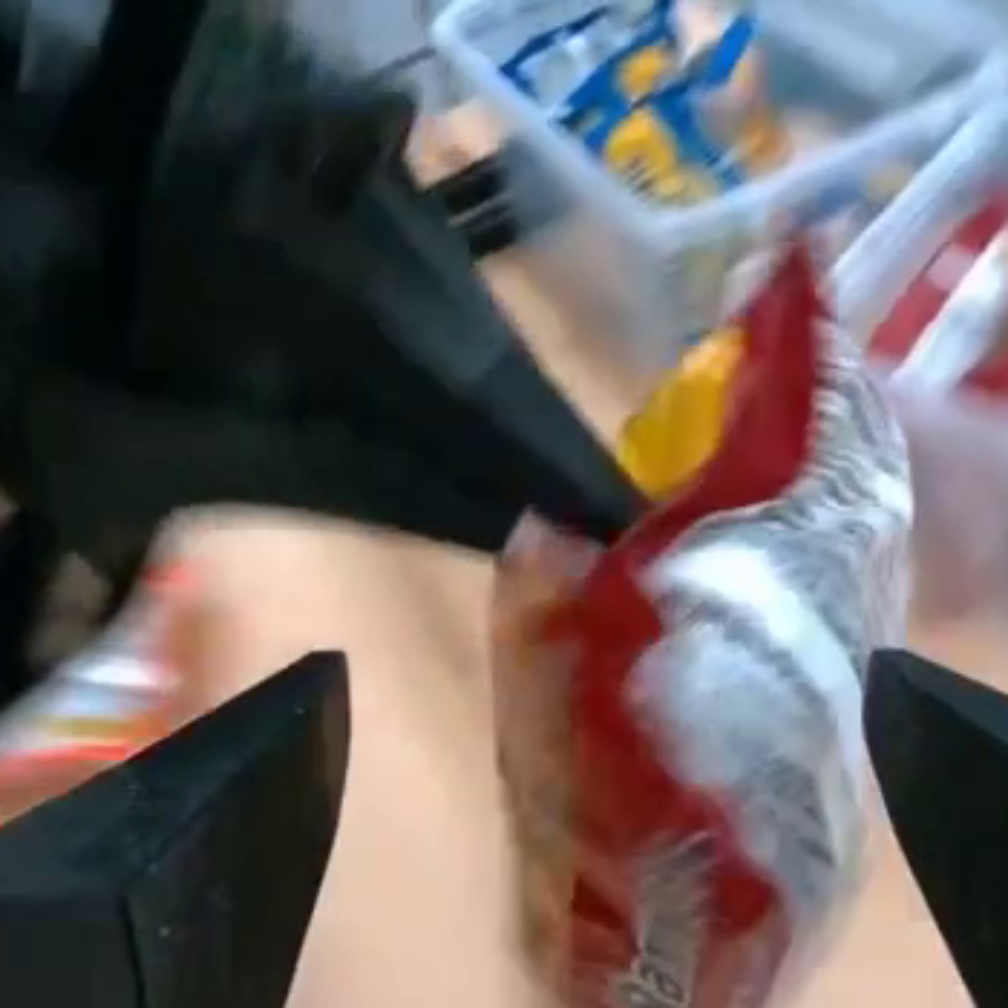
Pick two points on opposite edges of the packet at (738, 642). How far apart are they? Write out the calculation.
Physical size: about 4.9 cm
Edges: (496, 632), (870, 648)
Apparent size = sqrt((870 - 496)^2 + (648 - 632)^2) = 374 px
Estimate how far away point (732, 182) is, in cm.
47.4
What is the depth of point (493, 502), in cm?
13.7
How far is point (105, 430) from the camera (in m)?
0.128
